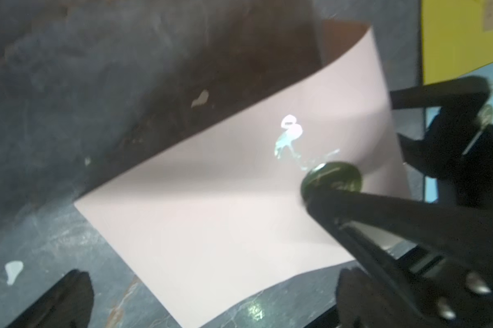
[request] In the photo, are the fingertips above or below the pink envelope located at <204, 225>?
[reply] below
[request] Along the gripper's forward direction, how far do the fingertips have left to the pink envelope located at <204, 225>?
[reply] roughly 4.0 cm
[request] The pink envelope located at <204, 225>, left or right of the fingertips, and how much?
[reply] 0.4 cm to the left
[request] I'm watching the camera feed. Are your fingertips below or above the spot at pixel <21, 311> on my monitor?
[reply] above
